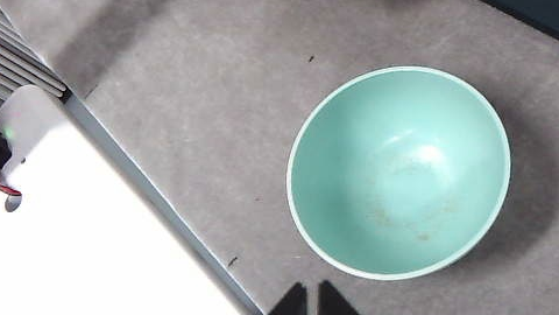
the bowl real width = 12.1 cm
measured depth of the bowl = 33.4 cm
